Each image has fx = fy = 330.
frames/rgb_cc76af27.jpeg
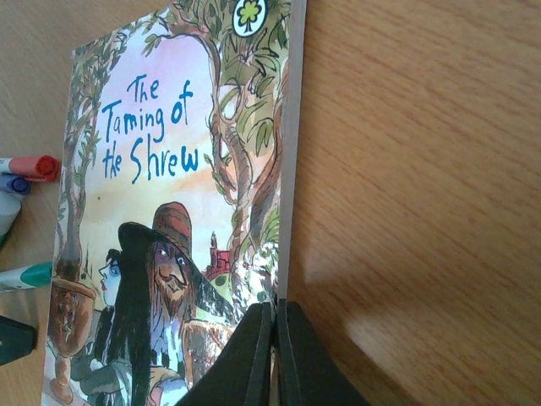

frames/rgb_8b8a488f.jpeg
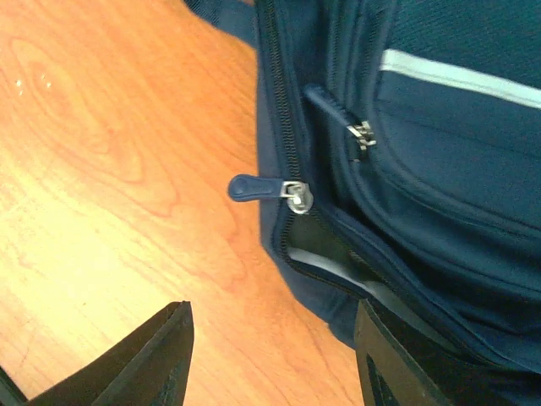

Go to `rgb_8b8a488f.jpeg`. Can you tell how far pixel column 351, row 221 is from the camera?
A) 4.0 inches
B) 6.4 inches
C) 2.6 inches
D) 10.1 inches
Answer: B)
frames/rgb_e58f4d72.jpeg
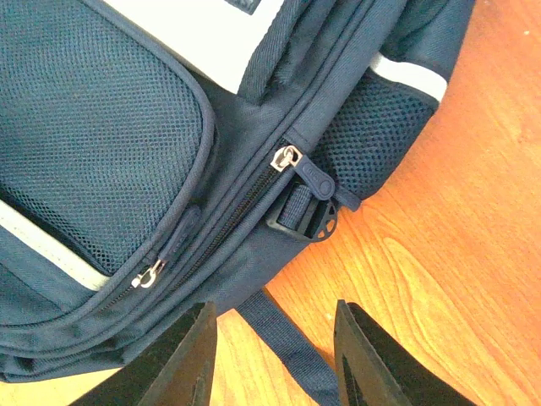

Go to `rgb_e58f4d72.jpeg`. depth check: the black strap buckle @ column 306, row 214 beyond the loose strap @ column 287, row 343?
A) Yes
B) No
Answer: B)
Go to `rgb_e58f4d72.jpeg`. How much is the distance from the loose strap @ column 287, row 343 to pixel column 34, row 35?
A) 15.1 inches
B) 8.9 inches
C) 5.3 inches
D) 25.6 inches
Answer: B)
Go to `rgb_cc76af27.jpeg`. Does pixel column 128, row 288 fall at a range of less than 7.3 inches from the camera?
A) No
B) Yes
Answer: B)
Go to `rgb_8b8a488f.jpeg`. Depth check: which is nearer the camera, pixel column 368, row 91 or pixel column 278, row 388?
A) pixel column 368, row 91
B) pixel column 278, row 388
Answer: A)
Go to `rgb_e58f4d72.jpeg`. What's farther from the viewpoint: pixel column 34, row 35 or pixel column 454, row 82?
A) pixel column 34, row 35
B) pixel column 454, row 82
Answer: B)
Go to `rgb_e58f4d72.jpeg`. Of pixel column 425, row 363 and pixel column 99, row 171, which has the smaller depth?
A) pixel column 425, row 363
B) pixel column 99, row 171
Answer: B)
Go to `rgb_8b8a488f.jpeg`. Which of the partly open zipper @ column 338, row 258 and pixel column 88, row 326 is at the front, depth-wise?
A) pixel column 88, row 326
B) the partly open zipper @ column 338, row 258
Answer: B)
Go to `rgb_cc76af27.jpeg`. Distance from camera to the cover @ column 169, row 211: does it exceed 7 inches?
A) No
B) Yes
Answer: A)
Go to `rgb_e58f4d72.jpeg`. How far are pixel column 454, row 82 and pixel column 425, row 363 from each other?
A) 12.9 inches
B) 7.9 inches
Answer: B)
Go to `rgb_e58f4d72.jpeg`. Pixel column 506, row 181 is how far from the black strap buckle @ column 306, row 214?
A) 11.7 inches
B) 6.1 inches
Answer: B)
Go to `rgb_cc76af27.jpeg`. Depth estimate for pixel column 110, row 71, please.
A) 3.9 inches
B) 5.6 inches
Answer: B)
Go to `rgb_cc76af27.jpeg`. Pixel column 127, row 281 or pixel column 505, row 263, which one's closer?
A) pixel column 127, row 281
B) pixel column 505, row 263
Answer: B)
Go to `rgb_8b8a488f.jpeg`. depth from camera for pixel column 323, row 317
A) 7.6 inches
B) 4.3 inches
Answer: A)
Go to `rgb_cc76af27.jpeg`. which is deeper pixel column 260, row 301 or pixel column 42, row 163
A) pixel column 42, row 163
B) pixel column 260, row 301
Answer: A)
